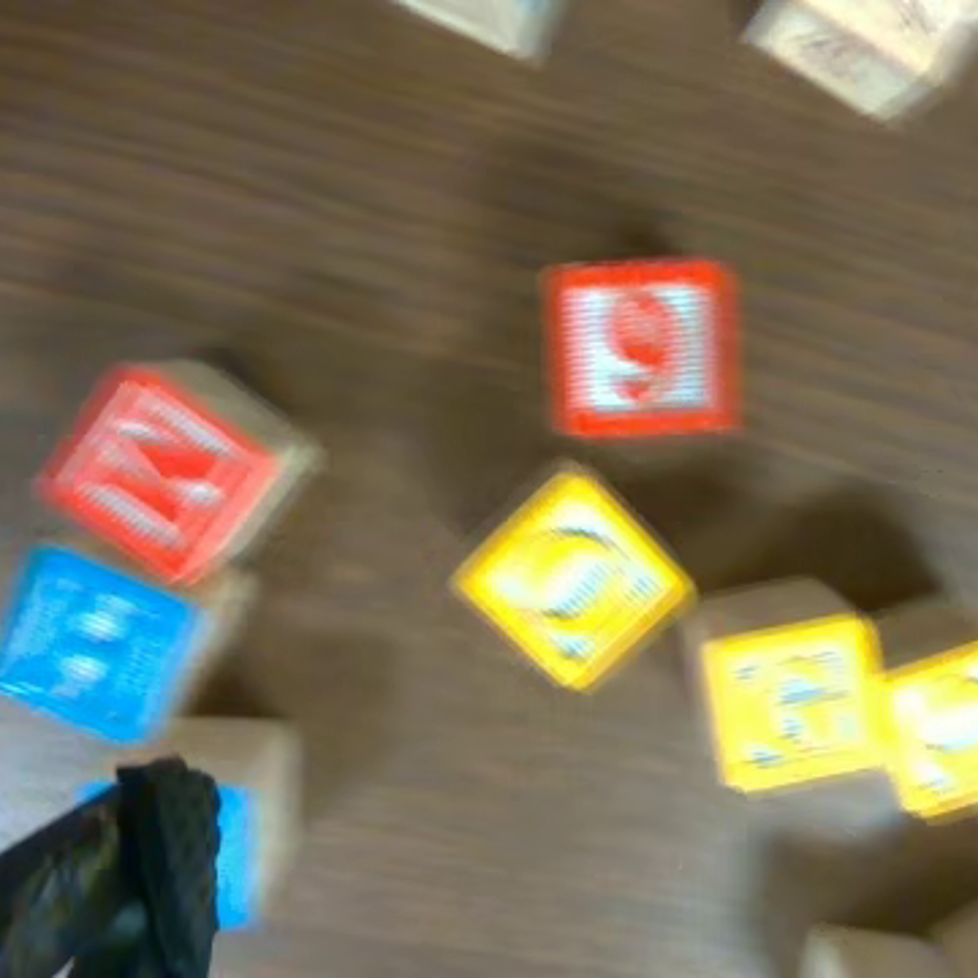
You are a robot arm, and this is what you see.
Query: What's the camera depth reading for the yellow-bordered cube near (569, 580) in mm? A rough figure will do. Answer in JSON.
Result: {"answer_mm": 164}
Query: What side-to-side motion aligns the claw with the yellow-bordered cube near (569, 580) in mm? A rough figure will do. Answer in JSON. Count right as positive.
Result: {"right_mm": -4}
